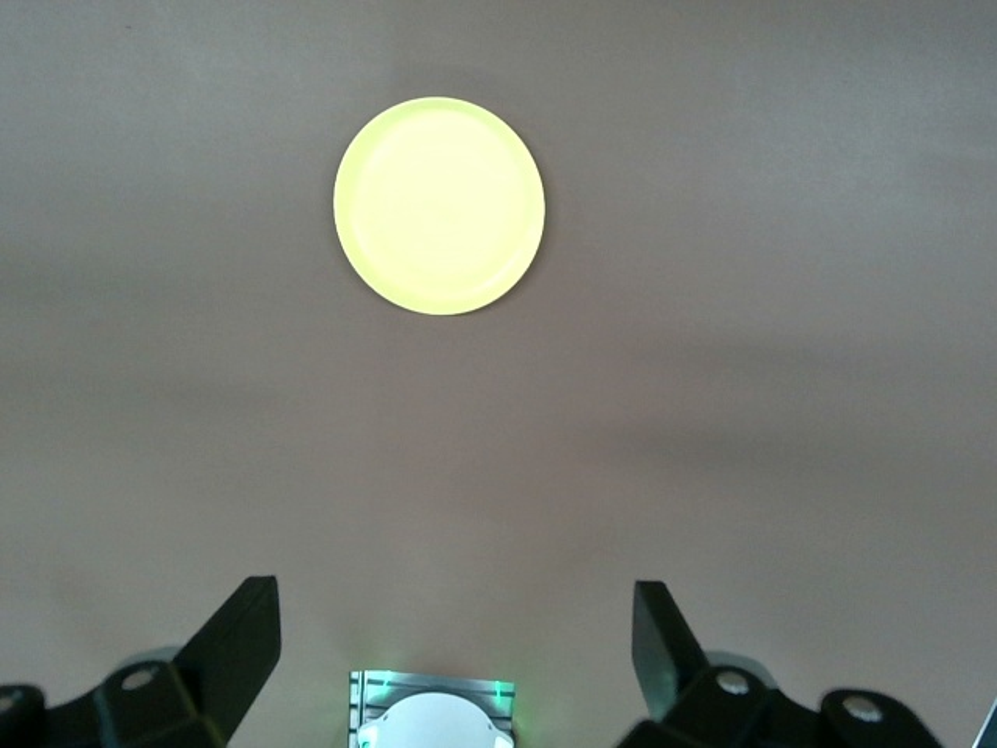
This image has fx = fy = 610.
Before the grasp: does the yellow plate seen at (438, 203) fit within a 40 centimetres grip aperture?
yes
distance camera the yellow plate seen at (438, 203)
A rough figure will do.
Estimated at 21 inches.
